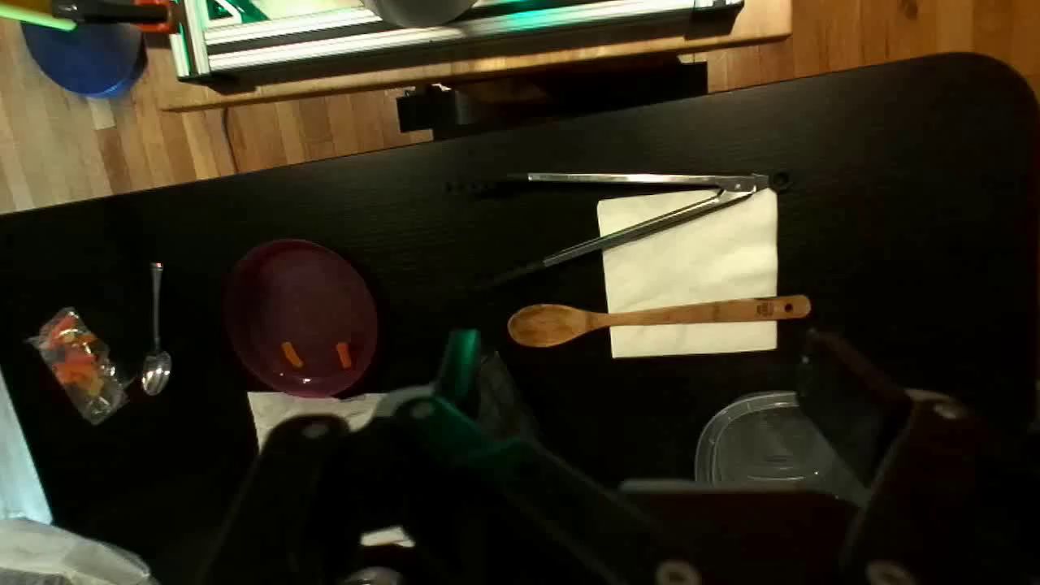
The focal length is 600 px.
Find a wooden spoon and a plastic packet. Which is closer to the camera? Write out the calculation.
Wooden spoon: at (657, 315), depth ≈ 61.0 cm
Plastic packet: at (78, 366), depth ≈ 74.8 cm
Compare the depths: 61.0 < 74.8
Closer to the camera: wooden spoon
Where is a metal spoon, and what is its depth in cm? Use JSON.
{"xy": [157, 333], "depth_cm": 72.8}
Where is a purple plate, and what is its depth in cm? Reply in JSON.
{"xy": [301, 285], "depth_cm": 68.1}
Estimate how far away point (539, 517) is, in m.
0.082
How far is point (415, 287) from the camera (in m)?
0.655
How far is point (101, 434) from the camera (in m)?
0.785
